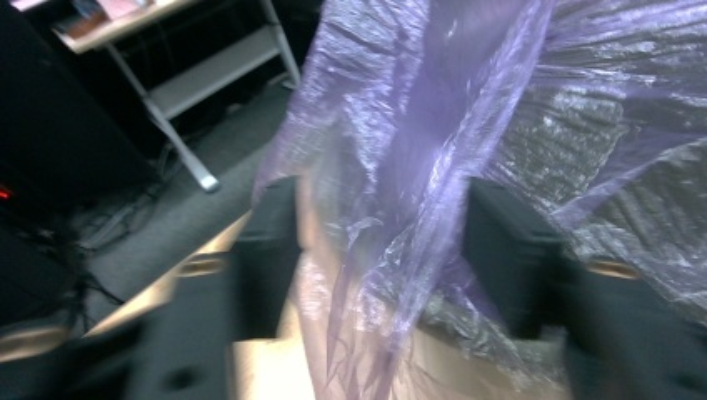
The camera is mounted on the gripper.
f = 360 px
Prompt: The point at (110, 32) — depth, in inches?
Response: 45.0 in

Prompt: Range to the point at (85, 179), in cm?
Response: 156.1 cm

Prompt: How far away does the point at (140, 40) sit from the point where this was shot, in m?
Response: 1.652 m

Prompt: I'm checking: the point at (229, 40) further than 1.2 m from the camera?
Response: yep

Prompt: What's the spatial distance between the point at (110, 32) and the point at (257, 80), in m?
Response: 1.072 m

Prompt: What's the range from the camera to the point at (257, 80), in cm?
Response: 218.0 cm

